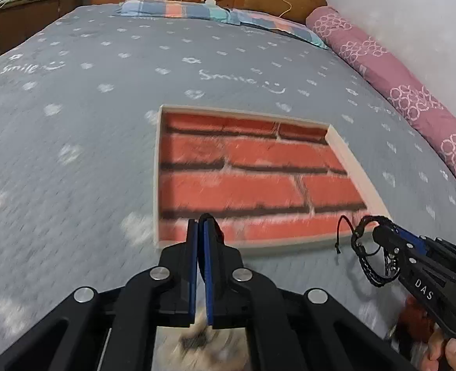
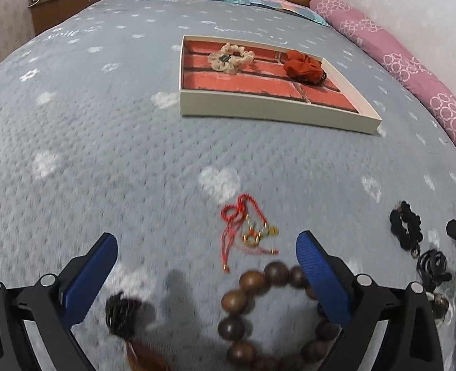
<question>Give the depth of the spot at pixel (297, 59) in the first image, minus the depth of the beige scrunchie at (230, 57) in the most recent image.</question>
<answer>55 cm</answer>
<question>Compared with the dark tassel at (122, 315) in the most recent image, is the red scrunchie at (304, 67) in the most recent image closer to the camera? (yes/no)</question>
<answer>No</answer>
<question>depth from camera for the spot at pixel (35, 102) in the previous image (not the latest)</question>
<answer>34 cm</answer>
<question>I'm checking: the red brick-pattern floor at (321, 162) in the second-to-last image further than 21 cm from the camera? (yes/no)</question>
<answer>Yes</answer>
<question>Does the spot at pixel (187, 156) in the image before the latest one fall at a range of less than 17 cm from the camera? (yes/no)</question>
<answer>No</answer>
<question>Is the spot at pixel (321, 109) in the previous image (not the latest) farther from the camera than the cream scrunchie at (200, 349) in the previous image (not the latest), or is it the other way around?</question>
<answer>The spot at pixel (321, 109) in the previous image (not the latest)</answer>
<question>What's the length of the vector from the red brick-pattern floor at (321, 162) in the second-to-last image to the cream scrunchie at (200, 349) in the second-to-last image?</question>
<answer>35 cm</answer>
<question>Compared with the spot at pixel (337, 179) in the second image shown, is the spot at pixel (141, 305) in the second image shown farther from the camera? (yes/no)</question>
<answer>No</answer>
